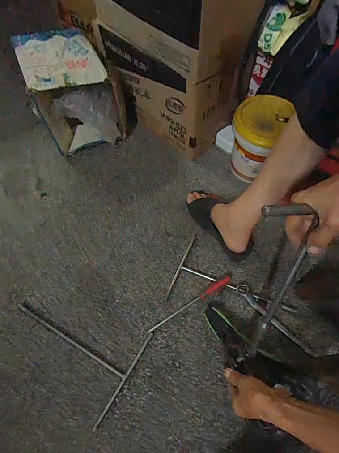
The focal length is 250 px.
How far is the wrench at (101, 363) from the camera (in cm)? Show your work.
Opposite edges: (18, 305), (153, 337)
Physical size across the line of sight ≈ 29.8 cm
Size in the image = √((153 - 18)² + (337 - 305)²) = 139 px
Distance from the camera = focal length · physical size / size in the image = 250 · 29.8 / 139 = 53.6 cm
